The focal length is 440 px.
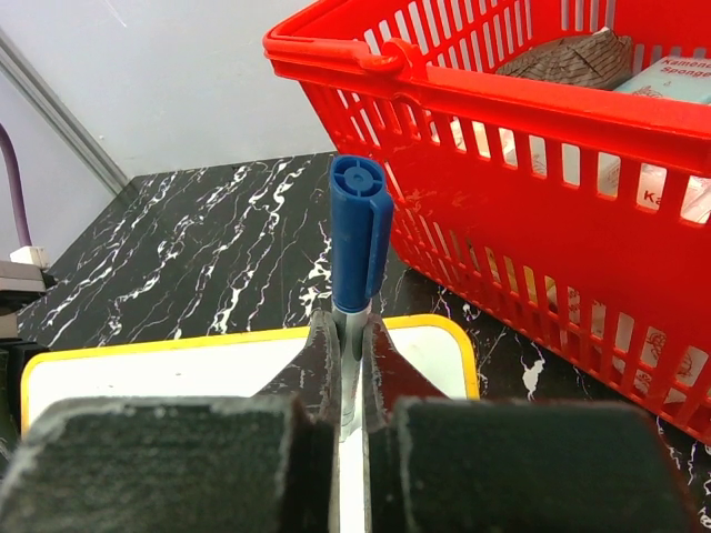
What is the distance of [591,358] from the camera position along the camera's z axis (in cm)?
28.9

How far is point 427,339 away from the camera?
0.696 feet

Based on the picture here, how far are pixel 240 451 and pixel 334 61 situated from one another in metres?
0.24

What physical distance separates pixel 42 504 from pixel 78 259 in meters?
0.78

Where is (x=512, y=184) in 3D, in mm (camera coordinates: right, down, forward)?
(77, -43, 218)

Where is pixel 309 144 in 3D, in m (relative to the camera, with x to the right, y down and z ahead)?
(-0.077, -0.193, 0.664)

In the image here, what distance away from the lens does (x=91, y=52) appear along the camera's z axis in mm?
634

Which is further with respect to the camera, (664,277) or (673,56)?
(673,56)

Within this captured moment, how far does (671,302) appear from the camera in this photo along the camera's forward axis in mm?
193

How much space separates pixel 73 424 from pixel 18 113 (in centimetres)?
87.2

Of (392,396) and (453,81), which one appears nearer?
(392,396)

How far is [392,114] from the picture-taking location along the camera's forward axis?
0.26 metres

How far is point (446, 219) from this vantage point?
0.30 meters

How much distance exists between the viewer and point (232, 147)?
71.1 cm

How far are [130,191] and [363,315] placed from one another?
31.57 inches

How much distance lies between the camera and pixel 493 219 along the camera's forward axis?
9.97 inches

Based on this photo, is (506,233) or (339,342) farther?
(506,233)

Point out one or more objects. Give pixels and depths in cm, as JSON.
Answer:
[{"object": "blue marker", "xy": [359, 239], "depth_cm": 9.7}]
